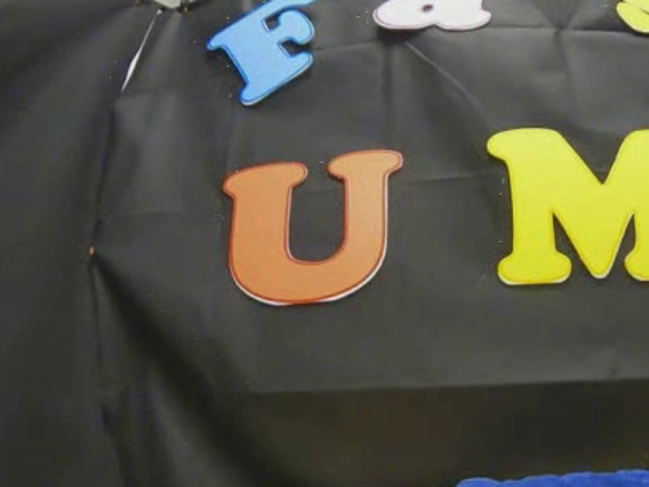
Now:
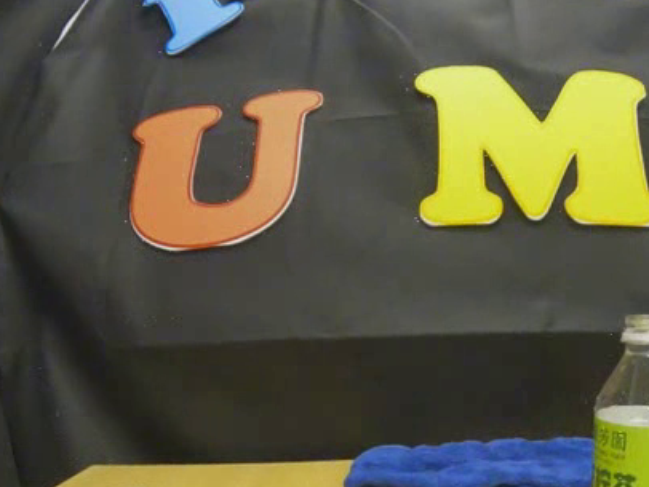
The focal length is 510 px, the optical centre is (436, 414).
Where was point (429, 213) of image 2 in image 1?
[506, 273]
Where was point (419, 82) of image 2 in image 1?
[491, 145]
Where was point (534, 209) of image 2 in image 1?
[599, 268]
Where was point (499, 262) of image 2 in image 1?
[569, 317]
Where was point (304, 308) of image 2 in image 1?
[402, 360]
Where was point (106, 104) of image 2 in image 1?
[189, 154]
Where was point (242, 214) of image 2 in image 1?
[338, 272]
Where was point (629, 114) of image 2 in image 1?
out of view
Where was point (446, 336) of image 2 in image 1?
[527, 383]
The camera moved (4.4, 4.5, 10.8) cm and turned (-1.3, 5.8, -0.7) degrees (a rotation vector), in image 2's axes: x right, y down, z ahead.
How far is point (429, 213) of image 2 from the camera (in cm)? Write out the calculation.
In image 1: (506, 273)
Lens distortion: too large to triangulate
Estimated depth ≈ 61.5 cm
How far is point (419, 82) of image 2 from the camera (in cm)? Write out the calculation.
In image 1: (491, 145)
Lens distortion: too large to triangulate
Estimated depth ≈ 59.0 cm
